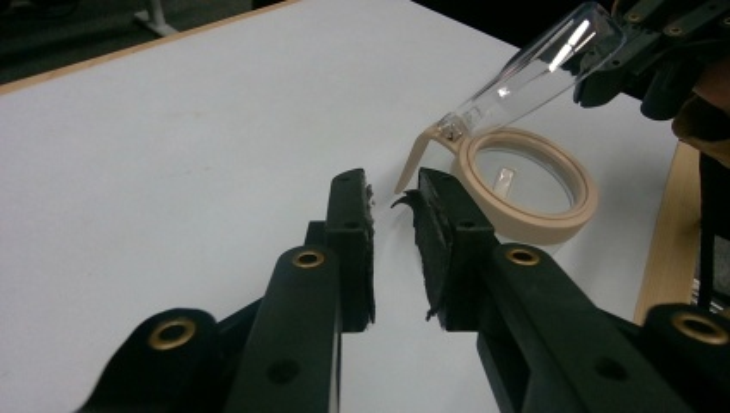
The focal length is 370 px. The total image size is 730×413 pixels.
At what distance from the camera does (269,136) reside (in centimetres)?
32.9

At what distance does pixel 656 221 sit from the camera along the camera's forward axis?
347 millimetres

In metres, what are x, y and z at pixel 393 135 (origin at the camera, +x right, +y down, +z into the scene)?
(0.029, -0.069, 0.362)

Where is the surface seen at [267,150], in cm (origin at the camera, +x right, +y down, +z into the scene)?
(-8.1, -4.7, 31.8)

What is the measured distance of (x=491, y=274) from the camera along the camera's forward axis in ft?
0.244

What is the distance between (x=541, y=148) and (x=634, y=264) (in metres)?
0.162

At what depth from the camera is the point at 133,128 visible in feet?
1.008

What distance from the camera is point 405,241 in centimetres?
28.0

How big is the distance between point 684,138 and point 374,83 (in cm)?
28.5

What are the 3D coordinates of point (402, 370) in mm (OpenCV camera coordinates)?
(23, 96, 217)

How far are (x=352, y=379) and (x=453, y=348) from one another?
6.7cm

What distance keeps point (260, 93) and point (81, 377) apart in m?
0.271

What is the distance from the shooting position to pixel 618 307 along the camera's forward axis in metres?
0.276

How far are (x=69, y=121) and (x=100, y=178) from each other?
2.93 inches

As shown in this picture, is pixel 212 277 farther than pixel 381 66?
No

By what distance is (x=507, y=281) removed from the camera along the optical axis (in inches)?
2.65

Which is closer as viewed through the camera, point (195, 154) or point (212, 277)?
point (212, 277)

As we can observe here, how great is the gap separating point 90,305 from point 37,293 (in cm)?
3.0

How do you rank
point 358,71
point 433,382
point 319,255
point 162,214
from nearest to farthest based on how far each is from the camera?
point 319,255 < point 433,382 < point 162,214 < point 358,71

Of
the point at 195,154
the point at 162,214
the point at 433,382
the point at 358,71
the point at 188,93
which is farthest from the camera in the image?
the point at 358,71

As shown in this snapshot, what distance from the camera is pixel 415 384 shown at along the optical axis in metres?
0.213

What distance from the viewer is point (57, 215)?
0.798 ft

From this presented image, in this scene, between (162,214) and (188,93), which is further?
(188,93)
